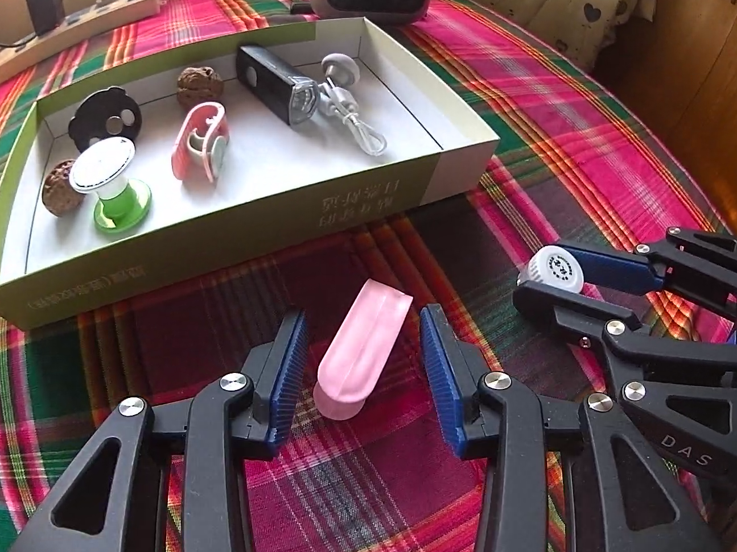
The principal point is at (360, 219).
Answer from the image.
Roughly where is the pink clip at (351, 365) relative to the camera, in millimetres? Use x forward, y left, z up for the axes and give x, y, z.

(100, 3, -42)

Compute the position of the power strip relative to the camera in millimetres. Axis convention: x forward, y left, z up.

(285, 258, 256)

